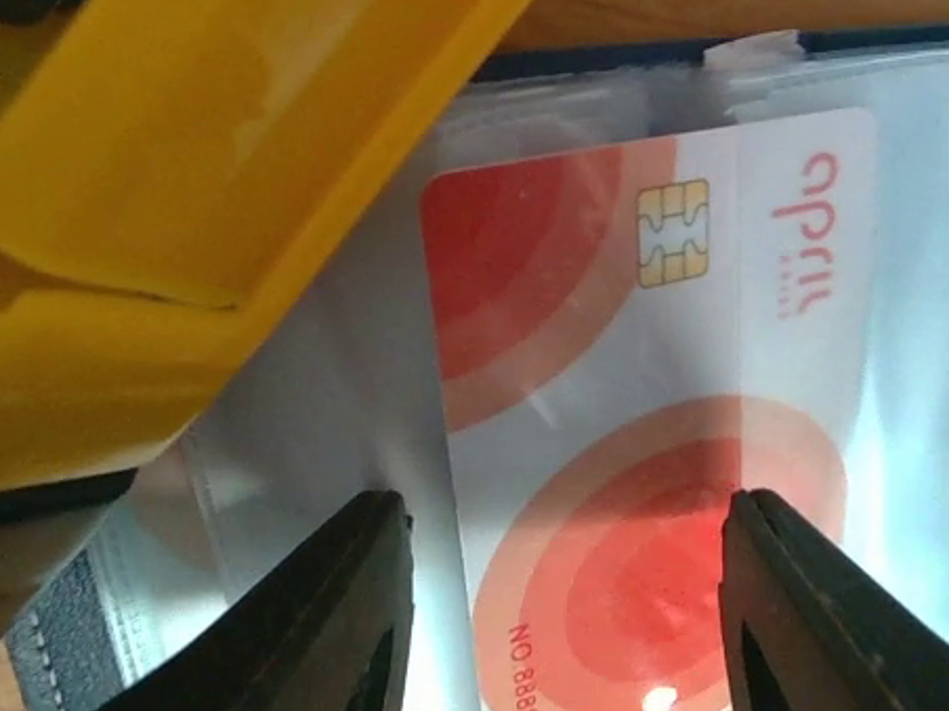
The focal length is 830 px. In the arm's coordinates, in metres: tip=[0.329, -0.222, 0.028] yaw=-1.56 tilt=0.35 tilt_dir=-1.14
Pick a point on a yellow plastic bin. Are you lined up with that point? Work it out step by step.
Yellow plastic bin: pixel (122, 181)
Going straight down, the gripper lands at: (554, 525)
Offset right in the picture ≈ -0.035 m
Offset up in the picture ≈ 0.050 m
Picture right, in the arm's axes = (cos(yaw), sin(yaw)) = (cos(-1.56), sin(-1.56)) = (0.011, -1.000)
Picture up, in the arm's axes = (-sin(yaw), cos(yaw)) = (1.000, 0.011)
Move = offset right × picture right + offset up × picture up = -0.035 × (0.011, -1.000) + 0.050 × (1.000, 0.011) = (0.050, 0.036) m
New position = tip + move = (0.329, -0.222) + (0.050, 0.036) = (0.379, -0.186) m
Distance to move = √(0.050² + 0.036²) = 0.062 m
Lined up (within 0.02 m)? 0.062 ≥ 0.02, so no
